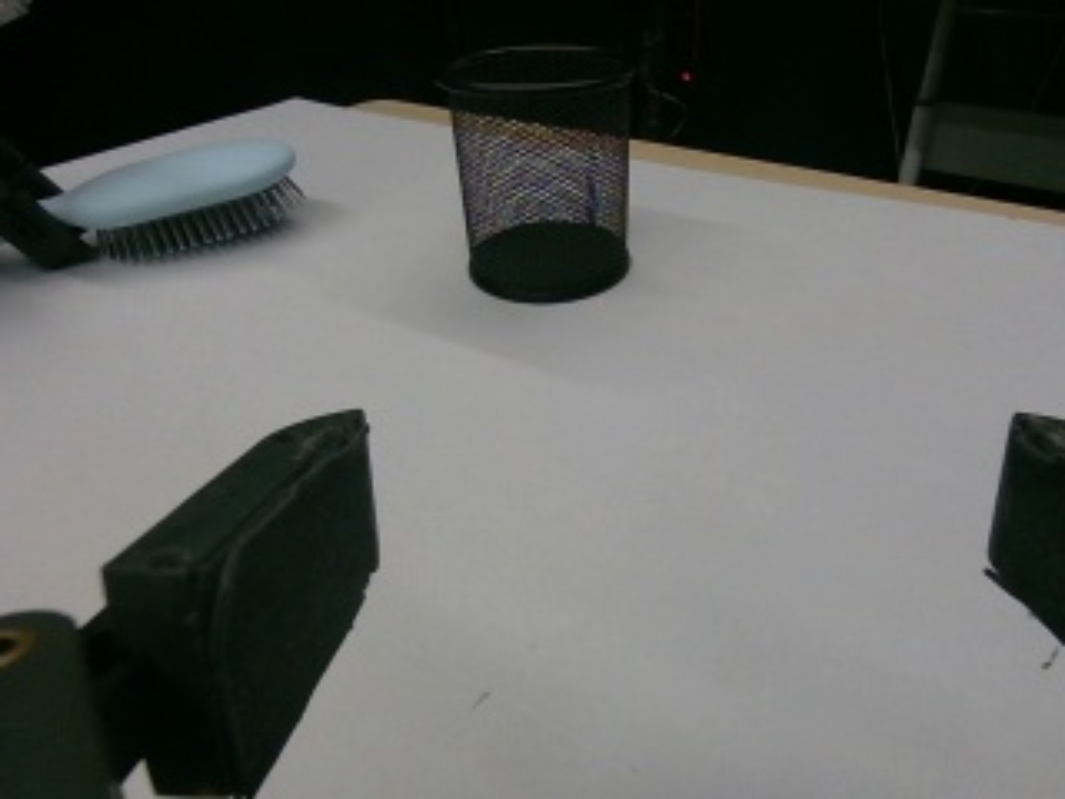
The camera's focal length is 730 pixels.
[request] Before I do anything, I need to know how wide the cup at (537,98) is.
[reply] 0.075 m
[request] Judging from the image, how far is the brush at (201,198) from the cup at (537,98)?
[reply] 0.214 m
[request] Work out how far the cup at (537,98) is from the camera's viewpoint.
[reply] 0.288 m
[request] real length of the cup at (537,98)?
[reply] 0.118 m
